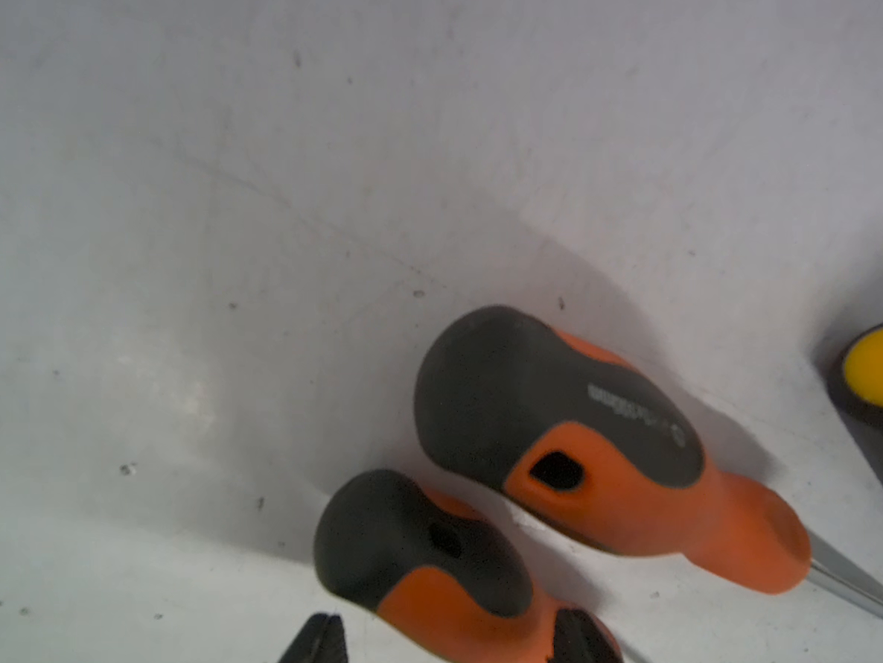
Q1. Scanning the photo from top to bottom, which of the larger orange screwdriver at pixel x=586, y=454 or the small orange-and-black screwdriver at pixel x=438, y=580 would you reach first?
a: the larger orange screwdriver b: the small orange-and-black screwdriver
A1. a

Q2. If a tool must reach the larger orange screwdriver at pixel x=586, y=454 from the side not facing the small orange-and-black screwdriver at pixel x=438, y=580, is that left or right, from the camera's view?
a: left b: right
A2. b

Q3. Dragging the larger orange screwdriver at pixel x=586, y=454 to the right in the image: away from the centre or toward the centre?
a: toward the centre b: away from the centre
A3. b

